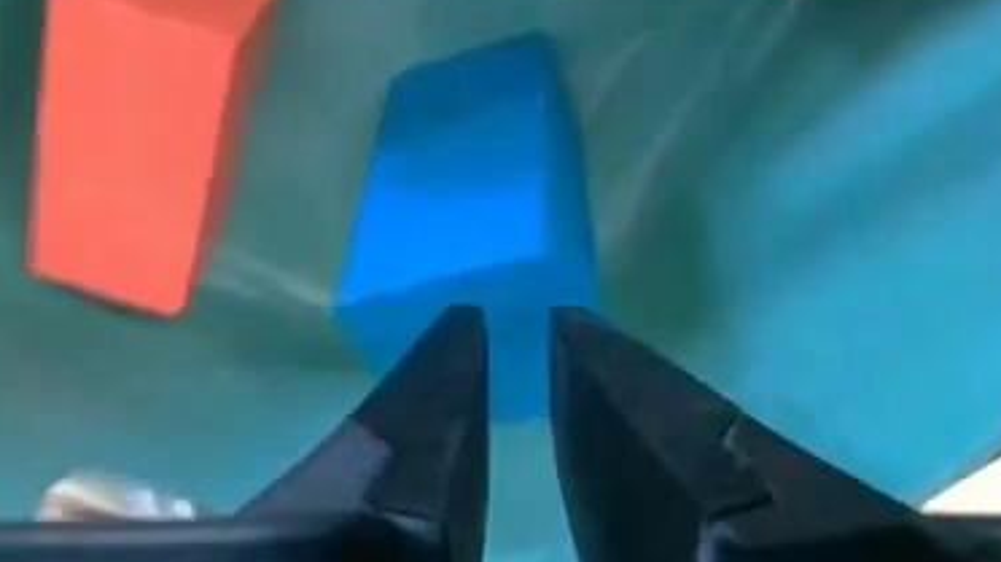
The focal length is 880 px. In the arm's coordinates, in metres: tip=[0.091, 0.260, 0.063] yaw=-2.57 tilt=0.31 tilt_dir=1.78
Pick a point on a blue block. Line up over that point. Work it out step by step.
Blue block: at (469, 205)
Where the gripper would land: (543, 122)
Gap right in the picture ≈ -0.009 m
Gap up in the picture ≈ 0.006 m (measured parallel to the ground, though from here the point appears below the landing spot)
Picture right, in the arm's axes = (cos(yaw), sin(yaw)) = (cos(-2.57), sin(-2.57)) = (-0.841, -0.541)
Picture up, in the arm's axes = (-sin(yaw), cos(yaw)) = (0.541, -0.841)
Move = gap right × picture right + gap up × picture up = -0.009 × (-0.841, -0.541) + 0.006 × (0.541, -0.841) = (0.011, 0.000) m
New position = tip + move = (0.091, 0.260) + (0.011, 0.000) = (0.102, 0.260) m
Length of the move = √(0.011² + 0.000²) = 0.011 m
Already lined up (within 0.02 m)? 0.011 < 0.02, so yes
